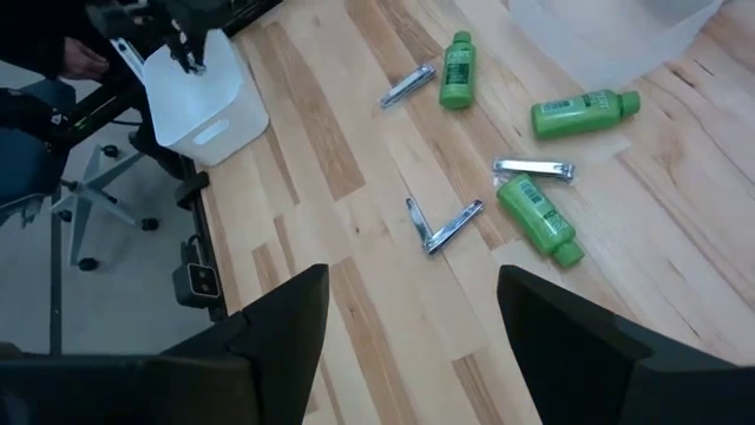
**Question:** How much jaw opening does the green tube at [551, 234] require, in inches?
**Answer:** 1.4 in

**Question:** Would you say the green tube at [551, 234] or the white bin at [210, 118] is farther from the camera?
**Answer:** the white bin

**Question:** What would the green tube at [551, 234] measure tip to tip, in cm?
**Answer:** 10.0 cm

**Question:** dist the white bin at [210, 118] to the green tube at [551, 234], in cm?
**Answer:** 43.0 cm

